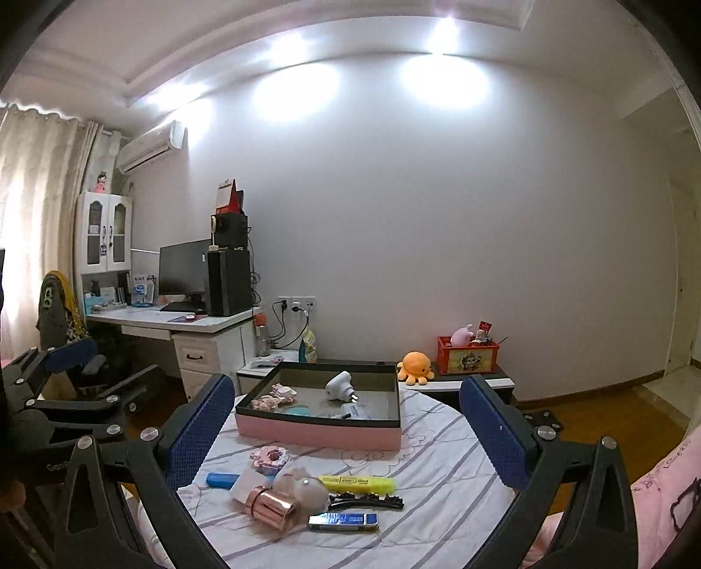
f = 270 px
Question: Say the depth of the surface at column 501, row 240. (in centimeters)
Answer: 139.7 cm

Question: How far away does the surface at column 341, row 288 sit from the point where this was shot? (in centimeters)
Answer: 159.0 cm

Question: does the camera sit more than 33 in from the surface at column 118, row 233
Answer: yep

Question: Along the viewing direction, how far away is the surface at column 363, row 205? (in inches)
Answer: 59.4 in

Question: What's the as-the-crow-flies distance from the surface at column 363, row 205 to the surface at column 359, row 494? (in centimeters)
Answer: 147.0 cm

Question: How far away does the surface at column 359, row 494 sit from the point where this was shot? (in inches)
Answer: 11.1 in

